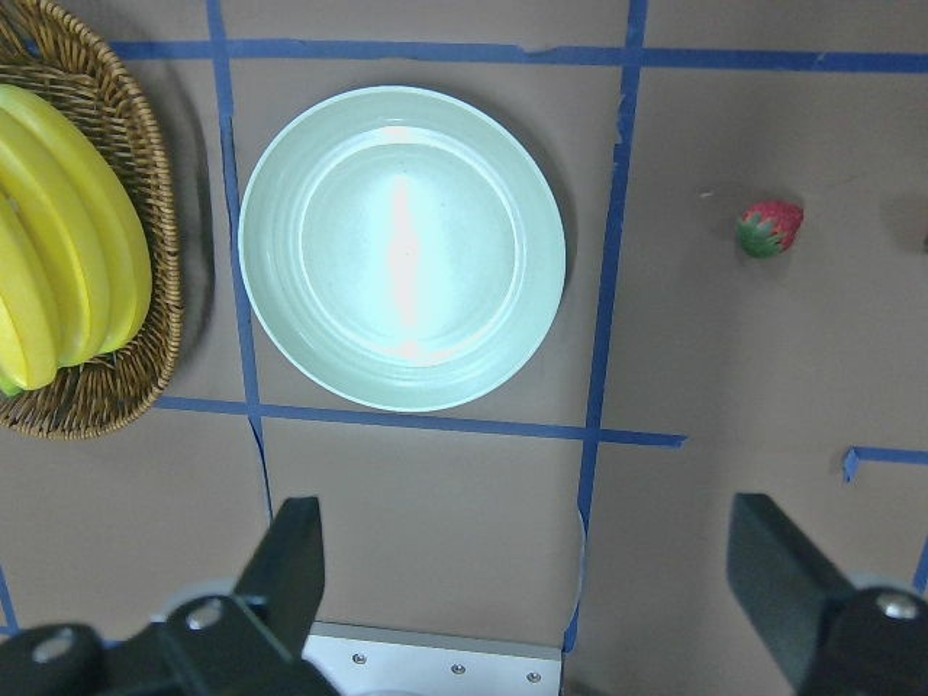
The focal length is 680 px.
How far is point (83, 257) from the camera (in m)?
0.372
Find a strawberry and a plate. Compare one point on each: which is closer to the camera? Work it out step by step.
Strawberry: at (769, 228), depth ≈ 37.1 cm
Plate: at (400, 232), depth ≈ 41.7 cm
Compare the depths: 37.1 < 41.7
Answer: strawberry
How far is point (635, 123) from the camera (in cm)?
38.6
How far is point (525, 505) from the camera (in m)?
0.486
